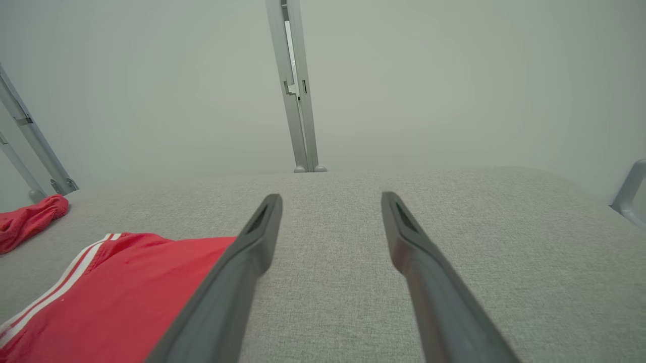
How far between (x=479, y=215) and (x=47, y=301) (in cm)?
49.1

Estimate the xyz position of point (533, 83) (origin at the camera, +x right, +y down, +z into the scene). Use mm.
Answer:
(520, -240, 600)

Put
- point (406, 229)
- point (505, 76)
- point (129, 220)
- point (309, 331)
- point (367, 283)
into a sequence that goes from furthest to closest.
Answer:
point (505, 76)
point (129, 220)
point (367, 283)
point (309, 331)
point (406, 229)

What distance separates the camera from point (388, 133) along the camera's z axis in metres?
0.720

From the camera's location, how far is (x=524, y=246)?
0.275 m

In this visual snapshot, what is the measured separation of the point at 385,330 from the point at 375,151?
59.1 centimetres

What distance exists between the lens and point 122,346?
0.198 m

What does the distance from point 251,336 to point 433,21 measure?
0.699 meters

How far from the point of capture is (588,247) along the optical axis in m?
0.266

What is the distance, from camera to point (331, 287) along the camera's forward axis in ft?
0.833

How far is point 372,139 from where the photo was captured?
735mm

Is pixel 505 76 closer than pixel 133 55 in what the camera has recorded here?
Yes

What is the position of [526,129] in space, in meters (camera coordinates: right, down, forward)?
(0.544, -0.137, 0.654)

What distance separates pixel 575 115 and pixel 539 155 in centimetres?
12.5

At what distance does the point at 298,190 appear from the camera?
16.90 inches

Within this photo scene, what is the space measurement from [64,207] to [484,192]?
0.741m

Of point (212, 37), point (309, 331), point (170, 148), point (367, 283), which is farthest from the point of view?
point (170, 148)

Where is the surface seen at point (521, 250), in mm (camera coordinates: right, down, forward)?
(219, 78, 270)

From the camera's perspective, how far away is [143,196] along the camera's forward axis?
473mm

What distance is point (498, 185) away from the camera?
391 millimetres

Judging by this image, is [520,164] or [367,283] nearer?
[367,283]

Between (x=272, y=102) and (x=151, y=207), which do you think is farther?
(x=272, y=102)

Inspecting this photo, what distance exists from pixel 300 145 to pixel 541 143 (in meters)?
0.677
